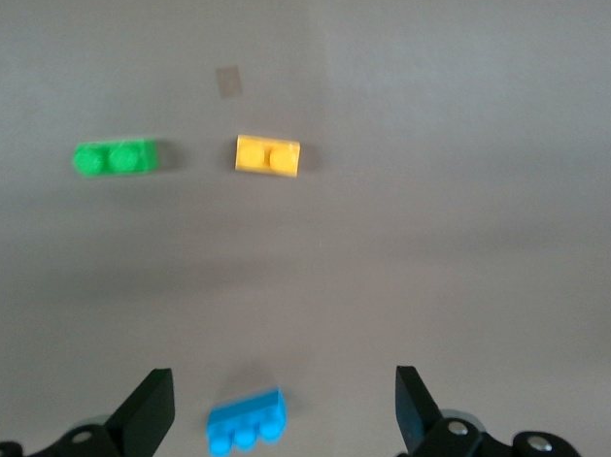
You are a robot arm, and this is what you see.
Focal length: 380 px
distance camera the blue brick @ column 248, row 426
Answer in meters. ~0.449 meters
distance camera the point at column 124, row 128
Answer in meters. ~0.398 meters
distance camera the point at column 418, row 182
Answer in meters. ~0.438 meters
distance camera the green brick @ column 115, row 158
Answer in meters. ~0.354 meters
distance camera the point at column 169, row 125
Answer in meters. ~0.402 meters
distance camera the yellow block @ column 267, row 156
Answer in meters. ~0.382 meters
